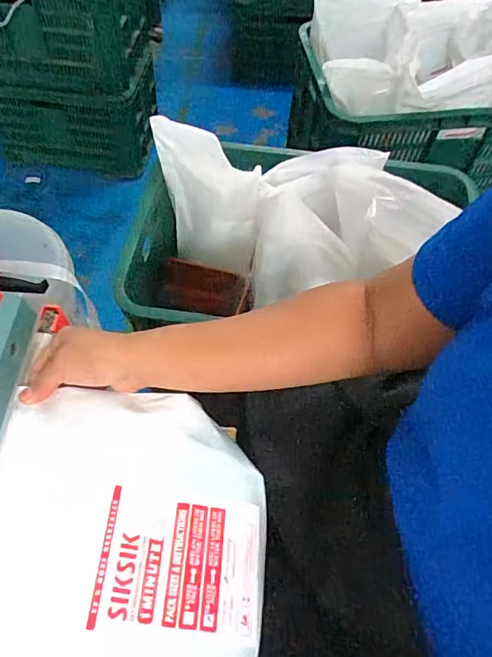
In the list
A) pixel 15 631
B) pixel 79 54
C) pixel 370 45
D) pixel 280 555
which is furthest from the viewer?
pixel 79 54

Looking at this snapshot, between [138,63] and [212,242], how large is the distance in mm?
921

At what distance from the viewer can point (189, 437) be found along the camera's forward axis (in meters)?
0.394

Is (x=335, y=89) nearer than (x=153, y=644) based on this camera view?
No

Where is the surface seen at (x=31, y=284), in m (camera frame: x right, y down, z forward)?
(-0.303, -0.063, 0.626)

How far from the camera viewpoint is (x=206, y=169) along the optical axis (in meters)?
0.660

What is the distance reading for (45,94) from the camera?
50.81 inches

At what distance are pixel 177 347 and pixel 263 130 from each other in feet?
5.121

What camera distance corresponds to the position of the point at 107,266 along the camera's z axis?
1.539 m

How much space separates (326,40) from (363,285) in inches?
32.30

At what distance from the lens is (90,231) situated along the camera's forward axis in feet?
4.858

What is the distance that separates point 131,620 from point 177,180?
60.3 cm

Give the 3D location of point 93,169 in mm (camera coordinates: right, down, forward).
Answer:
(-523, -544, 1510)

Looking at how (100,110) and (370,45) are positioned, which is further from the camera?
(100,110)

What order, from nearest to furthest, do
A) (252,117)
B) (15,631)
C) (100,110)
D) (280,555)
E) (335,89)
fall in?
(15,631) < (280,555) < (335,89) < (100,110) < (252,117)

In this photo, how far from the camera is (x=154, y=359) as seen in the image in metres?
0.378

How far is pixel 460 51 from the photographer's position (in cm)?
96.1

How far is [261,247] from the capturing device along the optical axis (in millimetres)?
647

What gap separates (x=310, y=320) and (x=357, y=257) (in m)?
0.318

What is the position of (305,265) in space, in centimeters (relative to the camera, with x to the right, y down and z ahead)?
(8.5, -9.3, 67.0)

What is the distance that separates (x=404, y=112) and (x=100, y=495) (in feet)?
2.691

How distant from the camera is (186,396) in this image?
1.357 ft

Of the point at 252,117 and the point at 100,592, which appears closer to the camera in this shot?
the point at 100,592
